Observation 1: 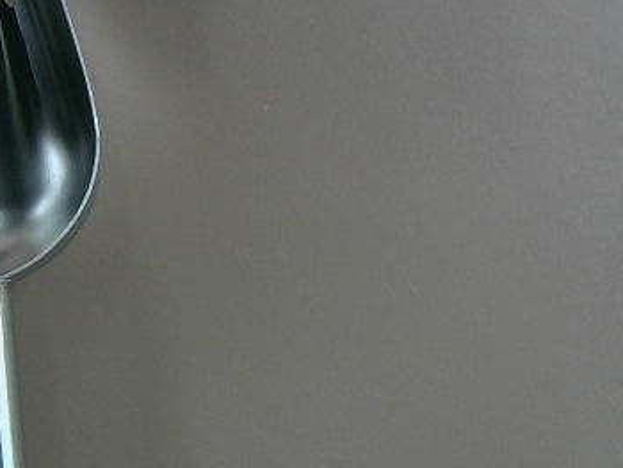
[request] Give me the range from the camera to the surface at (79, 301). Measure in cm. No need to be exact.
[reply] 34 centimetres
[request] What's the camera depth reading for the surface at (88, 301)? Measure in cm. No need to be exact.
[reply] 34 centimetres
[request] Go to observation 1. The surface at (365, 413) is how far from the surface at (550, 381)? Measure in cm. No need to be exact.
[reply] 8 centimetres
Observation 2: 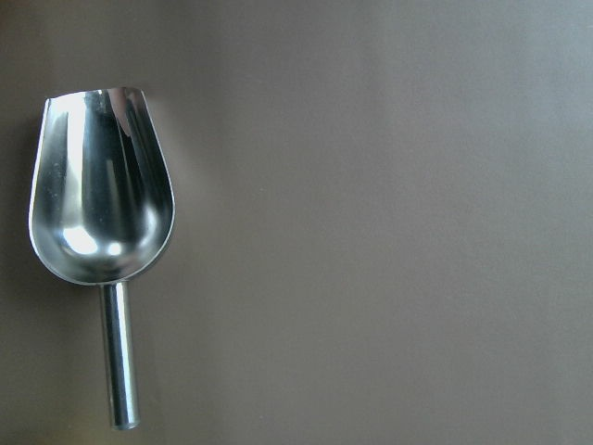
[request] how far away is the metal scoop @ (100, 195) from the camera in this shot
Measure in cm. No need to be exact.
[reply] 31 centimetres
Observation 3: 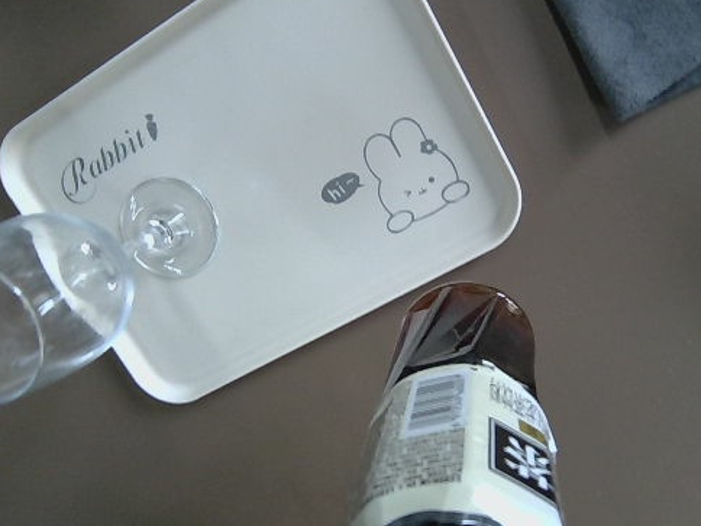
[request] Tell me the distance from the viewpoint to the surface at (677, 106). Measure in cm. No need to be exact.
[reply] 40 centimetres
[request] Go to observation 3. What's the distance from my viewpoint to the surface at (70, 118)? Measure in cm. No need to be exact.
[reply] 46 centimetres
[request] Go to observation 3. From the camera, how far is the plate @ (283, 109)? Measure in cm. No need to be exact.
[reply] 44 centimetres
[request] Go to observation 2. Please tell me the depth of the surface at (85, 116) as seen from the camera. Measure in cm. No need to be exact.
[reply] 31 centimetres
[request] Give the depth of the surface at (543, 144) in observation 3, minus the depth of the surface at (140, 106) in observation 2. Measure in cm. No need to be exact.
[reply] 11 centimetres
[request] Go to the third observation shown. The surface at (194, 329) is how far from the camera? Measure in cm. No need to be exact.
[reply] 49 centimetres
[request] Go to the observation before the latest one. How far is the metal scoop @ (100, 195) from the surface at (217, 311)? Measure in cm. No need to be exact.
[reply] 12 centimetres
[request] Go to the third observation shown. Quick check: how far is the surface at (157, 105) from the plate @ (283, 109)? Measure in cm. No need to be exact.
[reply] 8 centimetres
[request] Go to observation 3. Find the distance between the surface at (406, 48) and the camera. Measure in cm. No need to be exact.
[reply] 41 centimetres
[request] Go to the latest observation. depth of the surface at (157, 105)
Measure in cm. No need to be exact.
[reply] 45 centimetres
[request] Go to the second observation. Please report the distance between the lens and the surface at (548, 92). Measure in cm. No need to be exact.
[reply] 35 centimetres
